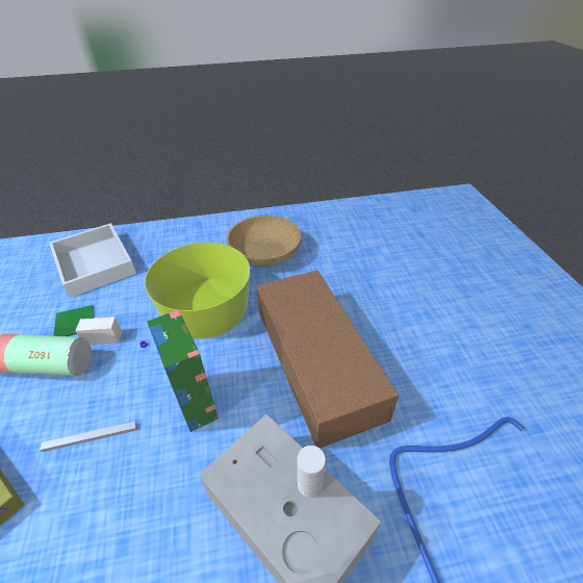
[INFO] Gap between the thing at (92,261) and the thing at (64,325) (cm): 3 centimetres
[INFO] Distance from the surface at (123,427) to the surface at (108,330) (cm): 15 centimetres
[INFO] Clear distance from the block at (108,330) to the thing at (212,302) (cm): 6 centimetres
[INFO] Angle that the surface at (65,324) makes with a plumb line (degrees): 90°
